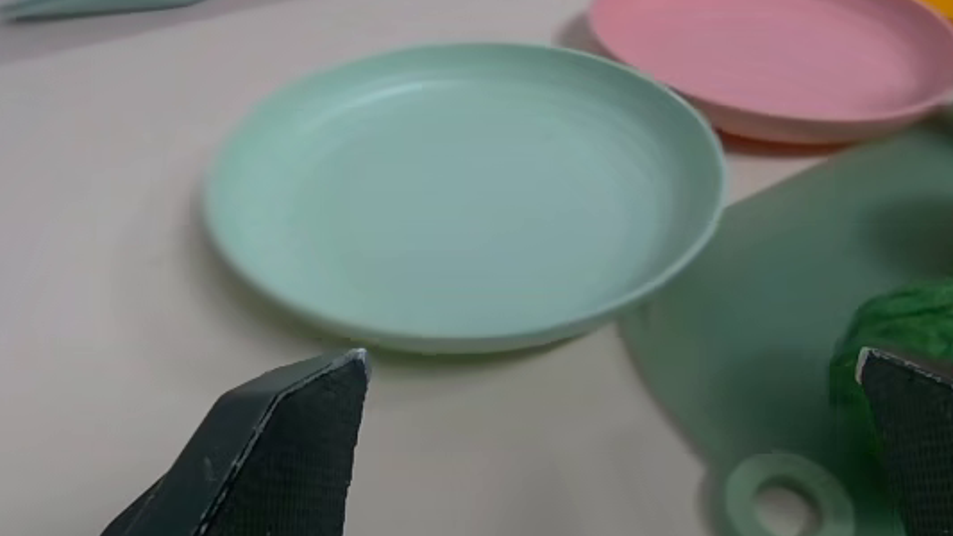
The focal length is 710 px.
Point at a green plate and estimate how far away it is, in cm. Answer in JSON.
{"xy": [460, 193], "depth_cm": 28.8}
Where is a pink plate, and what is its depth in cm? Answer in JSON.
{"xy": [780, 43], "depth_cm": 39.0}
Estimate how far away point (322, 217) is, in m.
0.271
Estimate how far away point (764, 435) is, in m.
0.210
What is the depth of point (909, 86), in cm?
35.9
